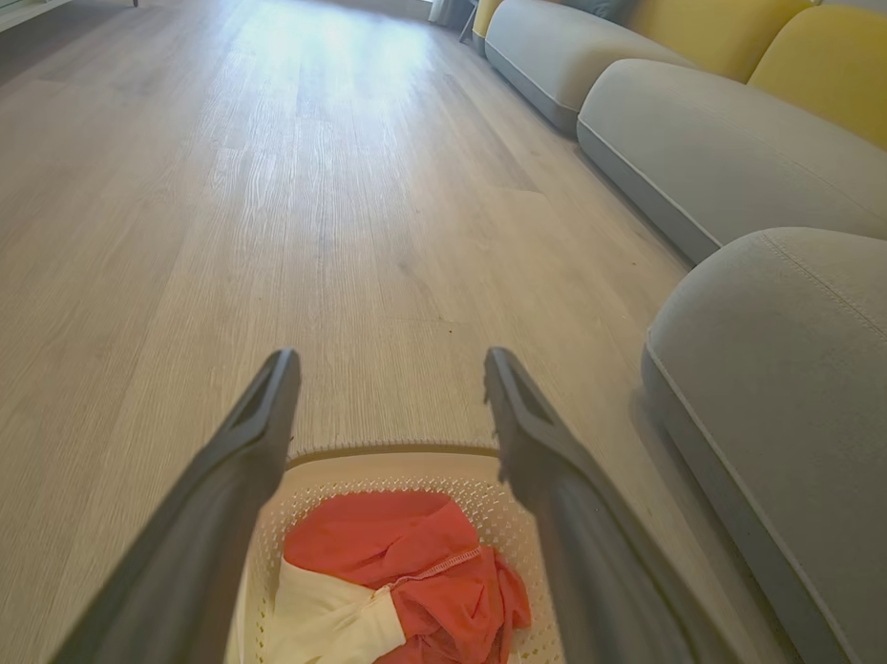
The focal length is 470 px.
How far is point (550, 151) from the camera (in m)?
1.67
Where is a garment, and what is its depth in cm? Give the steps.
Location: (390, 541)
Endpoints: (288, 577), (518, 577)
Span in the image = 518 − 288 = 230 px
True span ≈ 23.2 cm
Distance from the camera = focal length × true span ÷ span in the image = 470 × 23.2 ÷ 230 = 47.4 cm
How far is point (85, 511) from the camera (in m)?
0.50
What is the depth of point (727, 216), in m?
1.05
